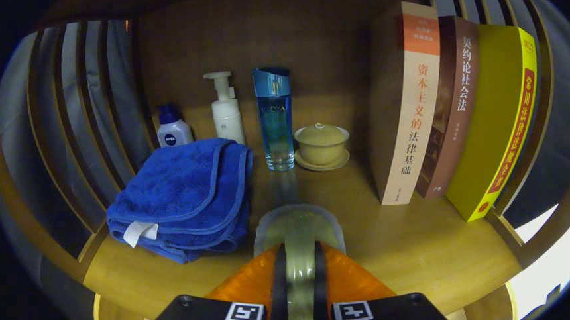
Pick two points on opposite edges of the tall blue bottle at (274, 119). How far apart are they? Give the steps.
Physical span ≈ 4.9 cm
Edges: (259, 120), (291, 118)
Span in the image = √((291 - 259)² + (120 - 118)²) = 32 px
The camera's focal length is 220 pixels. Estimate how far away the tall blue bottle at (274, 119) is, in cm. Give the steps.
Distance from the camera = focal length · physical span / span in the image = 220 · 4.9 / 32 = 33.7 cm
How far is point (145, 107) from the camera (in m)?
0.33
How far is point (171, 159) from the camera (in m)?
0.25
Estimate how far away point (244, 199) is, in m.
0.23
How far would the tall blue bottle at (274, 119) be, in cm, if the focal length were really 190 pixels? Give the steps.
Distance from the camera = focal length · physical span / span in the image = 190 · 4.9 / 32 = 29.1 cm
